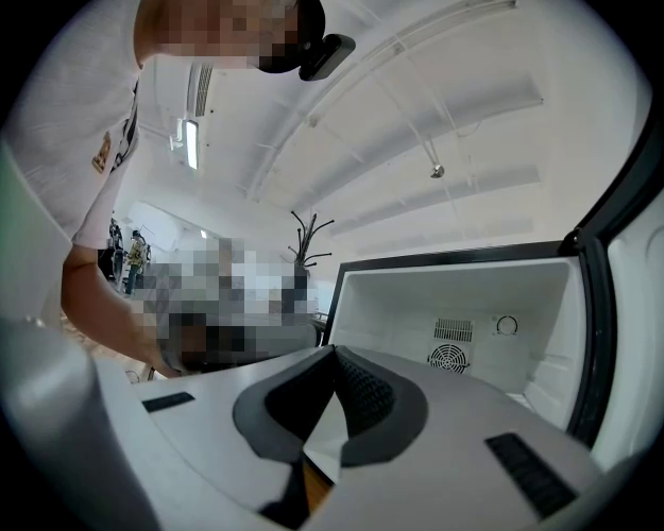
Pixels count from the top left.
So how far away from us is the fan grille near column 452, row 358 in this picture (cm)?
27.9 centimetres
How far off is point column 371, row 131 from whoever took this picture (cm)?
212.6 centimetres
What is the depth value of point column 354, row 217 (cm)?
428.7 centimetres
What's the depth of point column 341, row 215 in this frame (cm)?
432.6 centimetres
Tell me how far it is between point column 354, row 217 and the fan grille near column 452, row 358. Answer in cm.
430.8 centimetres
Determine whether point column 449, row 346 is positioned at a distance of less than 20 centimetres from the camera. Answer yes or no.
no
